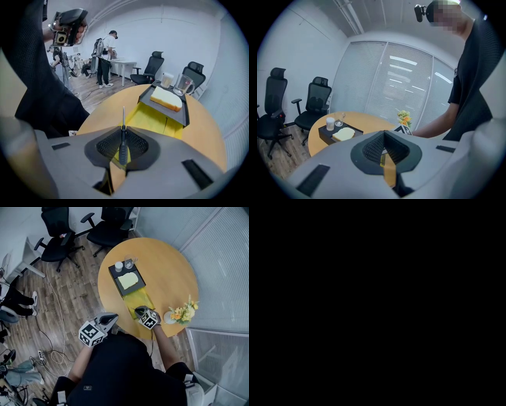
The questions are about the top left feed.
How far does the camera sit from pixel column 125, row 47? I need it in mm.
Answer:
About 1679 mm.
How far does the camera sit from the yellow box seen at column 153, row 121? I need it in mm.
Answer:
About 221 mm.
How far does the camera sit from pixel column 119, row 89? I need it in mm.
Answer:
About 1769 mm.
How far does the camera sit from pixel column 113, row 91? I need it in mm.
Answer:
About 1669 mm.
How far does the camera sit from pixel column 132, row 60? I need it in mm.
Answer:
About 1769 mm.
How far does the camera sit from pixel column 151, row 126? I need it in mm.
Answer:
About 203 mm.
